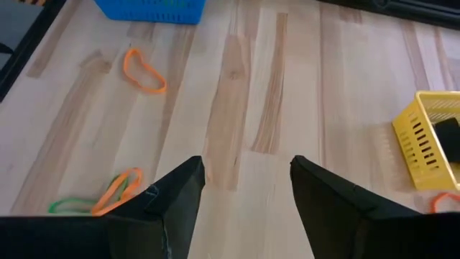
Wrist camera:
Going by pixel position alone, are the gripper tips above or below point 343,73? below
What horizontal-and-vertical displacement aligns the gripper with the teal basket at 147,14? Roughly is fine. left: 12 cm, up: 9 cm
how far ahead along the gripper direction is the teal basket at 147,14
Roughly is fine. 25 cm
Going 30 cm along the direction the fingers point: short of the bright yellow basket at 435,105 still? no
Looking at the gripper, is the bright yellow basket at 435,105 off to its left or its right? right
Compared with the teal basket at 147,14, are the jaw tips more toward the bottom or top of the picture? bottom
